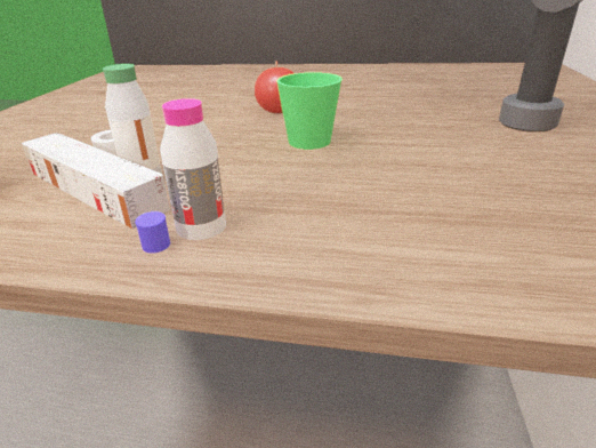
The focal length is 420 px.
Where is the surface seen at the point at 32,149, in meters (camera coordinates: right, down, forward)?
(-0.292, -0.082, 0.444)

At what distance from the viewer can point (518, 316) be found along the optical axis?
0.274 m

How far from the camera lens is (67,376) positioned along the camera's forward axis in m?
1.119

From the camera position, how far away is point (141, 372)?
1.131 metres

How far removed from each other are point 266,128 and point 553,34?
1.222 ft

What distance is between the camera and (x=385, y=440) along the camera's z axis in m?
0.969

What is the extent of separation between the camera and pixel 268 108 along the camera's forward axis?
0.638m

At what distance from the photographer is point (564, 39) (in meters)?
0.512

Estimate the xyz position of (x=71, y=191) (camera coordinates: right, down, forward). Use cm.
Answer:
(-23.7, -3.4, 42.4)

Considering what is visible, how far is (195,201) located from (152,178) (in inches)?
2.52

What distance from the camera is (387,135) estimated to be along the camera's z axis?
1.849 feet

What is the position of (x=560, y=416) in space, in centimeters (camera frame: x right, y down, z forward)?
(50.9, 37.5, 84.9)

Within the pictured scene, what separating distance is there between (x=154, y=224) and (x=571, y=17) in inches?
20.71

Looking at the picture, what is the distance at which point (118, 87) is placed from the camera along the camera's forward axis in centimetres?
40.0

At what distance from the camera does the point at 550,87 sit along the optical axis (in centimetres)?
54.2
